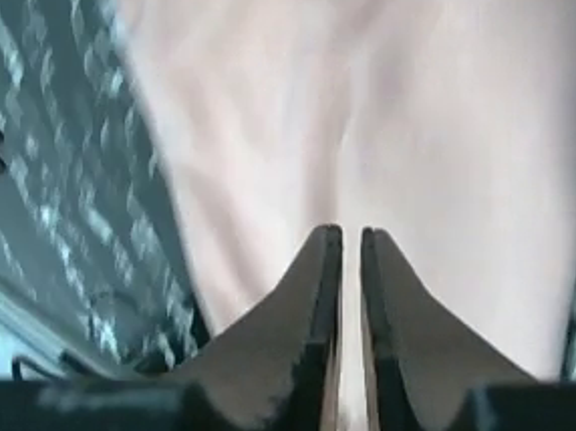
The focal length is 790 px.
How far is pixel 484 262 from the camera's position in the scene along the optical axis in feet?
0.814

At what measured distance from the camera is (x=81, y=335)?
0.715 meters

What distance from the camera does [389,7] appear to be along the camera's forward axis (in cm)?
21.0

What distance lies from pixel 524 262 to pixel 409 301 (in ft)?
0.471

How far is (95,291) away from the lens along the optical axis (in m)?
0.613

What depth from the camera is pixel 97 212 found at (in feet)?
1.694

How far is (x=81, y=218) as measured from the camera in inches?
21.44

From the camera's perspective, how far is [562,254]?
231 mm

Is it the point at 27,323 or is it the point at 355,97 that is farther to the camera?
the point at 27,323

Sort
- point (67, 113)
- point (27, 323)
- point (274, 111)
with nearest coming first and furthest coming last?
point (274, 111), point (67, 113), point (27, 323)

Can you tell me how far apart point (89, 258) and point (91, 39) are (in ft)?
0.746

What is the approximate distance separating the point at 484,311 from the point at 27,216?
0.452 metres

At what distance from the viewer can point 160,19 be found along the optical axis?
309 mm

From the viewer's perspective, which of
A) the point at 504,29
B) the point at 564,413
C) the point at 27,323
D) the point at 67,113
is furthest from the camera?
the point at 27,323

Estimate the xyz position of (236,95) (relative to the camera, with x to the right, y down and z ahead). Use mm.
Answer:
(-19, -46, 299)

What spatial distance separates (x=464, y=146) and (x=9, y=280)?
650 millimetres

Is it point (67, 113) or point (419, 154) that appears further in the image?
point (67, 113)

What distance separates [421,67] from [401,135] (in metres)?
0.026

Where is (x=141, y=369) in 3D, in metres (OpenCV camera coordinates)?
(-0.113, 0.120, 0.647)

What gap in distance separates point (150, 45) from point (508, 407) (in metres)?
0.307

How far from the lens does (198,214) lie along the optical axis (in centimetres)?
36.2

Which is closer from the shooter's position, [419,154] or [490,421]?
[490,421]

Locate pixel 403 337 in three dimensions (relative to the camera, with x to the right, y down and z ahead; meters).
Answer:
(0.014, 0.014, 0.095)
